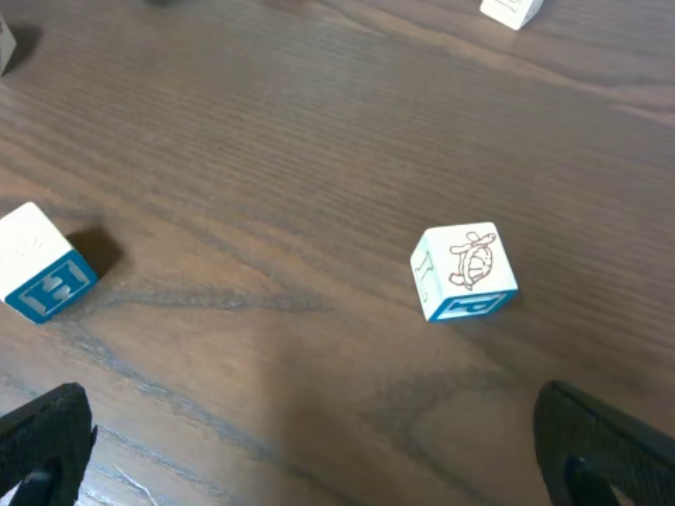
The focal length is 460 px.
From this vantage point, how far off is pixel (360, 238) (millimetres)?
The depth is 213 mm.

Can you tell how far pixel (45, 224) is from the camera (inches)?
It's 6.6 in away.

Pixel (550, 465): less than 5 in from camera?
Yes

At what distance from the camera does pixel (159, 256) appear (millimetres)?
Estimated at 199 mm.

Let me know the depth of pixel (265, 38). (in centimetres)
It's 27.0 cm away.

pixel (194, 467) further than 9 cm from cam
Yes

